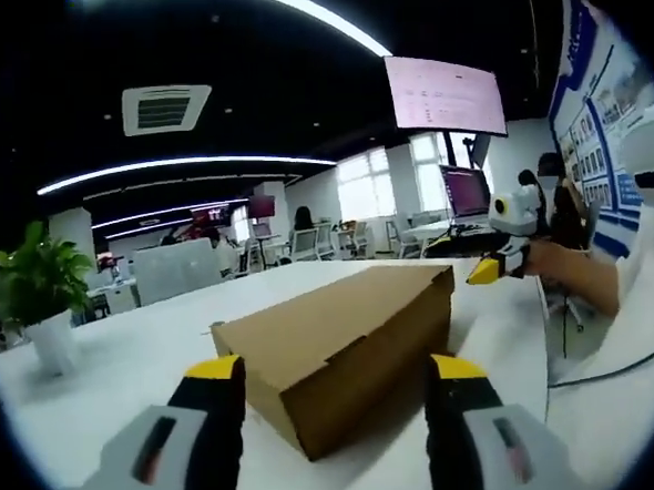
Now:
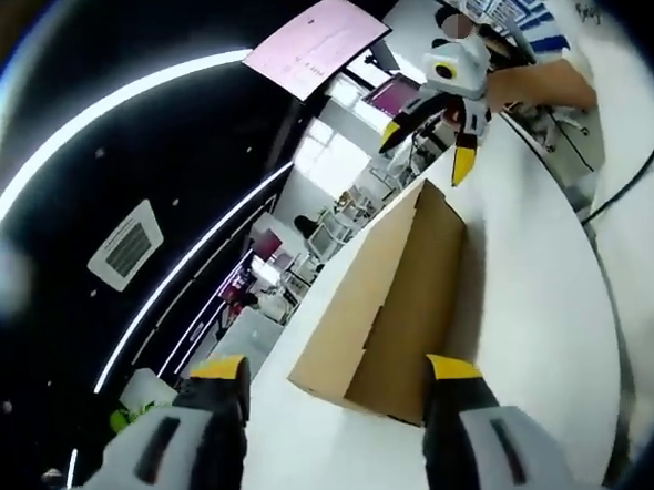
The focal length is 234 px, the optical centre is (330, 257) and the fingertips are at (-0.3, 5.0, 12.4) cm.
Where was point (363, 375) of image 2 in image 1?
[310, 386]
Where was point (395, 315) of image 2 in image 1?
[364, 352]
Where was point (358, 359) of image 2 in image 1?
[314, 368]
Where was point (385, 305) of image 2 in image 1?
[367, 337]
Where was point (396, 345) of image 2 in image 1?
[347, 379]
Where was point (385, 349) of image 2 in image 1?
[338, 376]
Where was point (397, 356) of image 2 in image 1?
[342, 390]
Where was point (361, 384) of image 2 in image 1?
[300, 392]
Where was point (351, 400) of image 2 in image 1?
[282, 401]
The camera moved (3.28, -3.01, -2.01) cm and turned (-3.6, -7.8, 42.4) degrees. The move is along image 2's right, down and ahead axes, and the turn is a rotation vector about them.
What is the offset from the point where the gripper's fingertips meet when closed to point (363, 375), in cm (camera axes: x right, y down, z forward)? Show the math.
Same point in image 1: (310, 386)
Lens distortion: noticeable, but triangulation still works here
With the camera's turn undone = (310, 386) rotated by (3.6, 7.8, -42.4) degrees = (426, 340)
Parallax in x = 426 - 363 = 63 px
Pixels from centre = 426 - 330 = 96 px
Depth = (focal length × move right - pixels from centre × move ahead) / parallax = (234 × 3.28 - 96 × (-2.01)) / 63 = (767.52 - (-192.96)) / 63 = 960.48 / 63 = 15.2 cm
Right of the camera ≈ 2.4 cm
Down from the camera ≈ 8.5 cm
Offset = (right, down, depth) - fingertips = (2.4, 8.5, 15.2) - (-0.3, 5.0, 12.4) = (2.7, 3.5, 2.8) cm
Would closing now pinch that exact spot? no
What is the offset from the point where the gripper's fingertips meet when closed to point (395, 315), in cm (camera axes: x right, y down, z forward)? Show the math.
Same point in image 1: (364, 352)
Lens distortion: small
With the camera's turn undone = (364, 352) rotated by (3.6, 7.8, -42.4) degrees = (446, 280)
Parallax in x = 446 - 395 = 51 px
Pixels from centre = 446 - 330 = 116 px
Depth = (focal length × move right - pixels from centre × move ahead) / parallax = (234 × 3.28 - 116 × (-2.01)) / 51 = (767.52 - (-233.16)) / 51 = 1000.68 / 51 = 19.6 cm
Right of the camera ≈ 5.7 cm
Down from the camera ≈ 5.1 cm
Offset = (right, down, depth) - fingertips = (5.7, 5.1, 19.6) - (-0.3, 5.0, 12.4) = (6.0, 0.1, 7.2) cm
Would closing now pinch that exact spot? no
